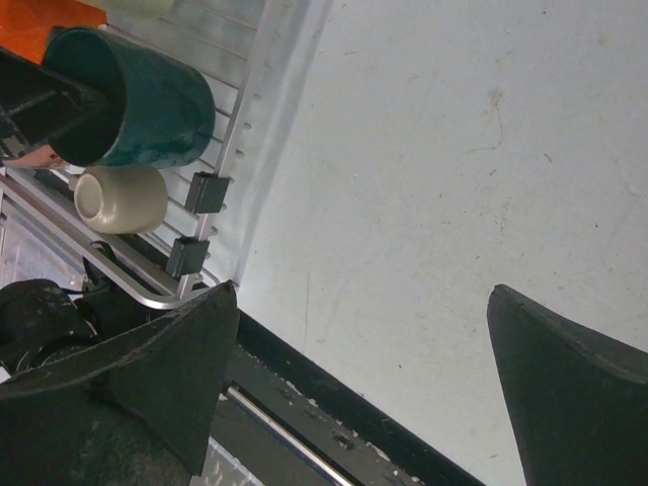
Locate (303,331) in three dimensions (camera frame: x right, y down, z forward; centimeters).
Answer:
(-1.8, 8.2, 40.7)

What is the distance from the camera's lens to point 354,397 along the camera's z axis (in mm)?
387

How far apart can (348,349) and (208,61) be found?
302mm

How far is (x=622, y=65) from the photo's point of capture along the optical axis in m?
0.25

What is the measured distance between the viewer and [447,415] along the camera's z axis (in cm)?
34.1

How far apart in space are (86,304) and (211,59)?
10.65 inches

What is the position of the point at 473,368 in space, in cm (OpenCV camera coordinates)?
(11.5, 9.6, 32.5)

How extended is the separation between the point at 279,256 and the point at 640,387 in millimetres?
359

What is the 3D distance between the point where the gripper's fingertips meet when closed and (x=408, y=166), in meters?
0.21

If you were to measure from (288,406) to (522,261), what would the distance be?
26.1 cm

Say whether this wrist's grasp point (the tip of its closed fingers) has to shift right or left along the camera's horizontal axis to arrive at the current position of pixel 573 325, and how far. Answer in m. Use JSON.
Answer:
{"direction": "right", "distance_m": 0.048}

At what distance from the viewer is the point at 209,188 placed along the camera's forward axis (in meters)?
0.34

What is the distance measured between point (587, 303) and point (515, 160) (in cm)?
10.9

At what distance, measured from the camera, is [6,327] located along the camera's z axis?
391 mm

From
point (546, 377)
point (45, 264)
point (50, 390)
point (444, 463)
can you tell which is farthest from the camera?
point (45, 264)

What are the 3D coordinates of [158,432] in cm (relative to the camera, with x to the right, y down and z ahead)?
(-3.5, 4.0, 9.6)

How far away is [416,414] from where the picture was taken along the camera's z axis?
0.35m

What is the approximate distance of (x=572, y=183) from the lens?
10.79 inches

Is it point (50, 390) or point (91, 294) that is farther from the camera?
point (91, 294)

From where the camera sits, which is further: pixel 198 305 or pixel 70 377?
pixel 198 305

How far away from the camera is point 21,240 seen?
0.64m

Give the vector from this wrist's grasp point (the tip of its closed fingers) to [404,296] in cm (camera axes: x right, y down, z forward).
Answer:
(5.2, 2.6, 19.9)

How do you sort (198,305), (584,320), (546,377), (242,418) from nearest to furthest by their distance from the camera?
(546,377) → (198,305) → (584,320) → (242,418)

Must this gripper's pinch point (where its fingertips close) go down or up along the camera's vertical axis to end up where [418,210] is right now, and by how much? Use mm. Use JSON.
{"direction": "up", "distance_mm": 42}

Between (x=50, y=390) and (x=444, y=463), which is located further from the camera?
(x=444, y=463)

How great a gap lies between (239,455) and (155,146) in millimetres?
323

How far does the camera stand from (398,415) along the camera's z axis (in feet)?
1.20
